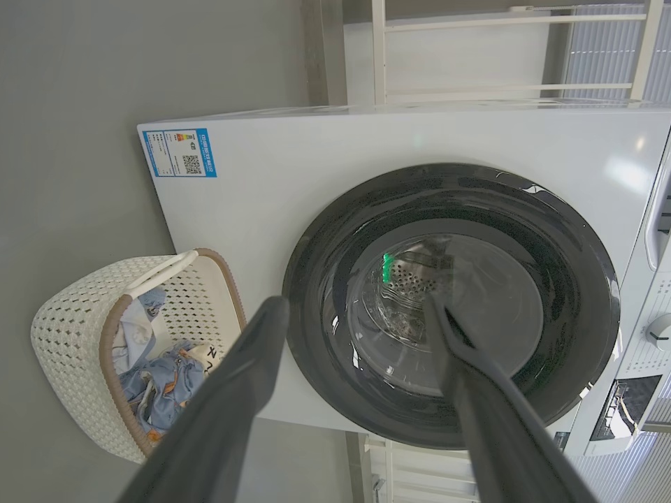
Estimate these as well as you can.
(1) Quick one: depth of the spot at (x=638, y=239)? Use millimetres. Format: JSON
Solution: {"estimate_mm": 363}
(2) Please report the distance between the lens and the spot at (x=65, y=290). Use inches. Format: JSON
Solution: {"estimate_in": 17}
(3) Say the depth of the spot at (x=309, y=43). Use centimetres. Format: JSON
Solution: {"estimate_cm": 102}
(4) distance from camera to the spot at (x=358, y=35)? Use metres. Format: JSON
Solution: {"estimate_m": 1.12}
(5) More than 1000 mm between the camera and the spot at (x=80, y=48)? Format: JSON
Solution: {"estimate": false}
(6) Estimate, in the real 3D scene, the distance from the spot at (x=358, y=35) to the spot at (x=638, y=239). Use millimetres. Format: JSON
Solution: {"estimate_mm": 1068}
